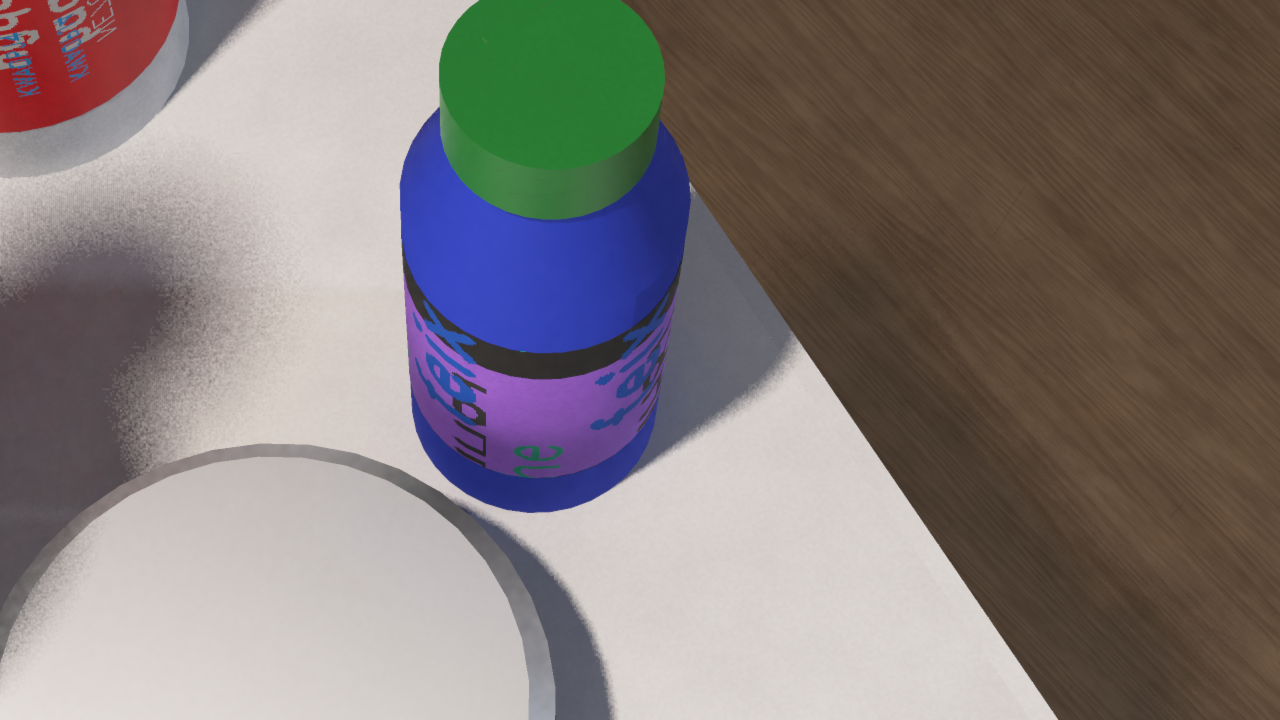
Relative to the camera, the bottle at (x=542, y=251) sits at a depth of 311 mm.
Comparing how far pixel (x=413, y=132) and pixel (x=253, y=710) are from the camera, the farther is pixel (x=413, y=132).
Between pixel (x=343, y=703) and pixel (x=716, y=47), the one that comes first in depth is pixel (x=343, y=703).
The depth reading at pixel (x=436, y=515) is 344 mm.
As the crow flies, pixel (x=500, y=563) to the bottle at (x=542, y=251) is 56 mm.
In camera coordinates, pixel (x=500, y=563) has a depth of 343 mm.
